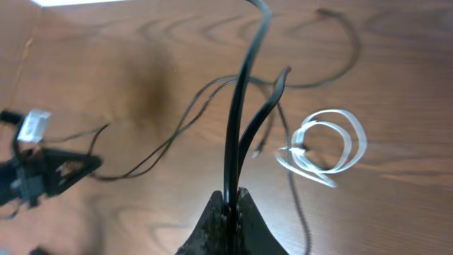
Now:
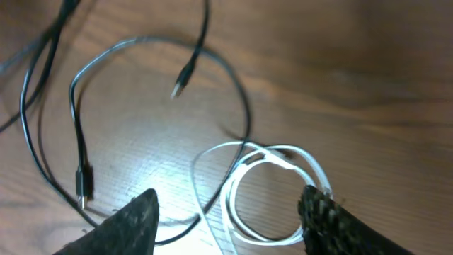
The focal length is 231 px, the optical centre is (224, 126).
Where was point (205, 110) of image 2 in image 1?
[280, 168]
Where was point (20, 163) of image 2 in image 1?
[179, 199]
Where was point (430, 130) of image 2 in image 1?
[435, 178]
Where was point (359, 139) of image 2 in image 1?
[382, 184]
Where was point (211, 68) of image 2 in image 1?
[282, 144]
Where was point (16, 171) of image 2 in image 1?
[177, 203]
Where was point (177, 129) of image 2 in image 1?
[264, 179]
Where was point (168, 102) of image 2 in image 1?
[259, 164]
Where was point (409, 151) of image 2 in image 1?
[421, 193]
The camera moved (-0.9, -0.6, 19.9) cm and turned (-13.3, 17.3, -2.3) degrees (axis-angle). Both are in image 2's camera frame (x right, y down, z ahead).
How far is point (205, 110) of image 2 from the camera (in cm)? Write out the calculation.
In image 1: (280, 168)
Lens distortion: small
With the camera's turn undone = (280, 168) rotated by (13.3, -17.3, 2.3) degrees = (208, 114)
Shift in y = 114 − 110 = 4 px, too small to triangulate
Depth by eye ≈ 24.3 cm
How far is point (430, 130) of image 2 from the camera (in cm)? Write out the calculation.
In image 1: (435, 178)
Lens distortion: small
With the camera's turn undone = (435, 178) rotated by (13.3, -17.3, 2.3) degrees = (328, 124)
Shift in x = 328 − 430 = -102 px
Pixels from centre = 328 − 224 = 104 px
Depth = (focal length × move right − pixels from centre × move ahead) / shift = (231 × (-0.9) − 104 × 19.9) / (-102) = (-207.9 − 2069.6) / (-102) = -2277.5 / (-102) = 22.3 cm
